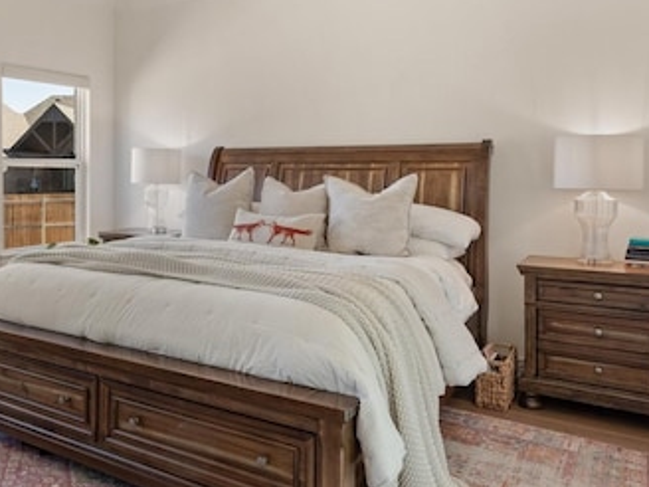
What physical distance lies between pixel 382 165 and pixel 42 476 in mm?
2655

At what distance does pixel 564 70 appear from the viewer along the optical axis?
3801 mm

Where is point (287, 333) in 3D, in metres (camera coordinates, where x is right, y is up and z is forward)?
(-0.13, -0.28, 2.11)

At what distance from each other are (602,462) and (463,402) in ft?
2.60

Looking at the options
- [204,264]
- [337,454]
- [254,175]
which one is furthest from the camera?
[254,175]

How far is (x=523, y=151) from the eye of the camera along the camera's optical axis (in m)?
3.94

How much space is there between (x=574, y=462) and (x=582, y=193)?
1560 millimetres

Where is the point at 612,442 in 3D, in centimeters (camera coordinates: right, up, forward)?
(125, -87, 317)

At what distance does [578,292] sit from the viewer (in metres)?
3.39

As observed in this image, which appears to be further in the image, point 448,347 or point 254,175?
point 254,175

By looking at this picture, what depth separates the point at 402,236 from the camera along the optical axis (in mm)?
3547

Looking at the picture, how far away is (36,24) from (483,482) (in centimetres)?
414

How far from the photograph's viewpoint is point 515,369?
377cm

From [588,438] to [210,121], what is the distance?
323 cm

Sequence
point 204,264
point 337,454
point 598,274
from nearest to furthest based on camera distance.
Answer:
point 337,454, point 204,264, point 598,274

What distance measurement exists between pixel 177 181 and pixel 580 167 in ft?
9.17

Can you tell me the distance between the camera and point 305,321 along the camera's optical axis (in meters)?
2.12

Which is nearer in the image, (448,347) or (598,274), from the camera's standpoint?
(448,347)

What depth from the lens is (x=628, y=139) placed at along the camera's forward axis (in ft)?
11.0

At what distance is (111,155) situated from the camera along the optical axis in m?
5.34

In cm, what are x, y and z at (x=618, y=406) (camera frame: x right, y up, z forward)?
(135, -75, 336)

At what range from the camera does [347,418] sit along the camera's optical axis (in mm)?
1934
